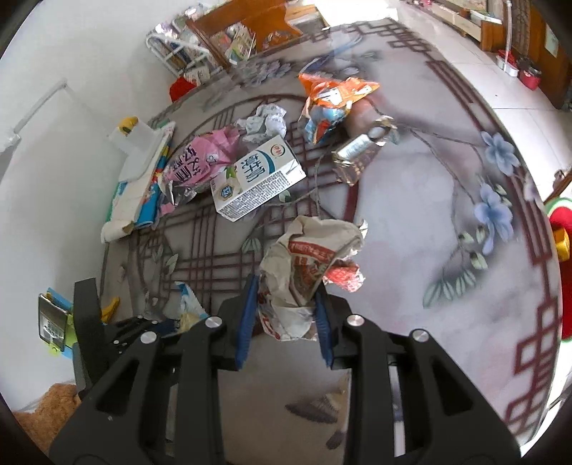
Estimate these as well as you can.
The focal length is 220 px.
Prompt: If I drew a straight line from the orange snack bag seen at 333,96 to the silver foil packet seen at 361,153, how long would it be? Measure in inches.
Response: approx 3.2 in

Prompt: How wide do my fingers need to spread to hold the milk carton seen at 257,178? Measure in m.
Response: Probably around 0.064 m.

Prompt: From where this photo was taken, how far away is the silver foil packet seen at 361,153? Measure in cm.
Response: I'd say 19.5 cm.

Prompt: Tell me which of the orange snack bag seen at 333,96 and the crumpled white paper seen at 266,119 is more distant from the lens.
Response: I think the crumpled white paper.

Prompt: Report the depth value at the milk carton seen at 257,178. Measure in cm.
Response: 24.0 cm from the camera.

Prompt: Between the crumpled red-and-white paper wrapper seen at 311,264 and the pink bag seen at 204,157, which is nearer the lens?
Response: Looks like the crumpled red-and-white paper wrapper.

